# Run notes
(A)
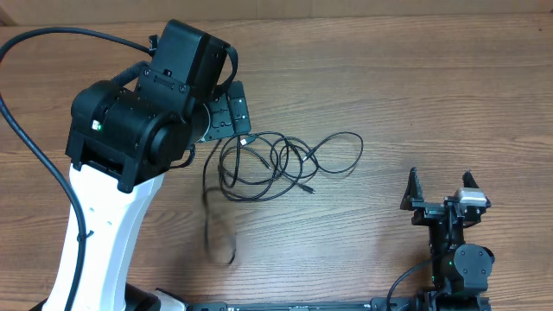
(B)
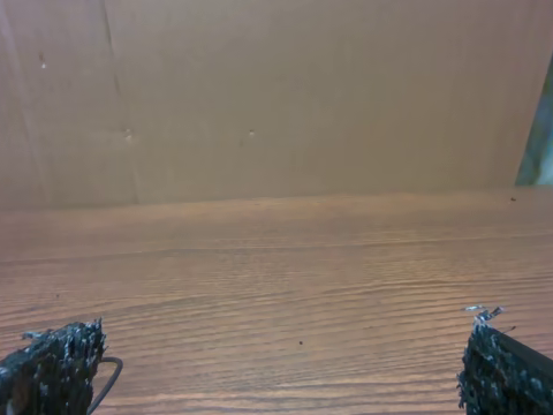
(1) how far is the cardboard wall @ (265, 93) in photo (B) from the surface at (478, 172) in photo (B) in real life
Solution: 39.8 centimetres
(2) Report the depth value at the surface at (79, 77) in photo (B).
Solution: 54.6 centimetres
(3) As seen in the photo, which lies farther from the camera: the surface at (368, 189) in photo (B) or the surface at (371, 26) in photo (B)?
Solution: the surface at (368, 189) in photo (B)
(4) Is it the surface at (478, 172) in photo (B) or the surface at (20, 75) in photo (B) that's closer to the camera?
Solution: the surface at (20, 75) in photo (B)
